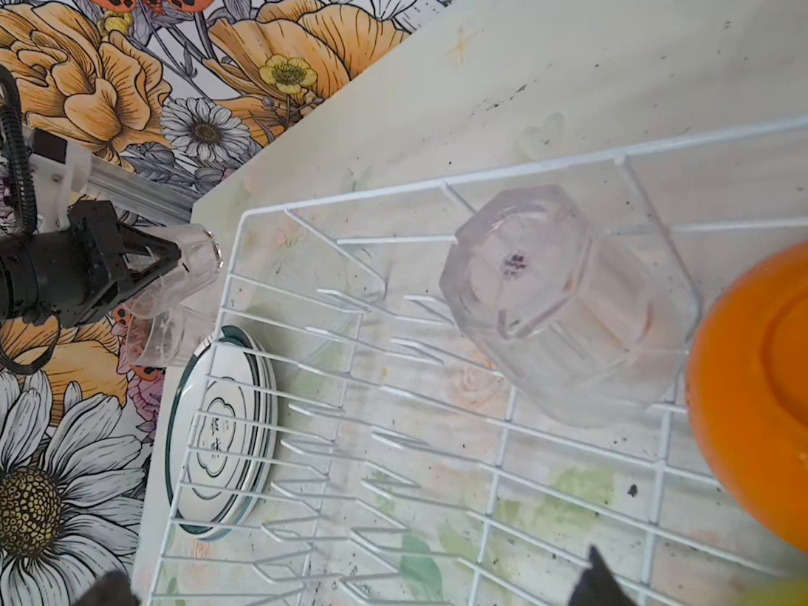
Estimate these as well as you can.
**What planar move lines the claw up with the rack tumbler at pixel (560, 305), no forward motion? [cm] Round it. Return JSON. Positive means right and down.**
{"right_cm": 8, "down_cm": -1}

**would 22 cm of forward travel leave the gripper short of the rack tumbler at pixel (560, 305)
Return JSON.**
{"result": false}

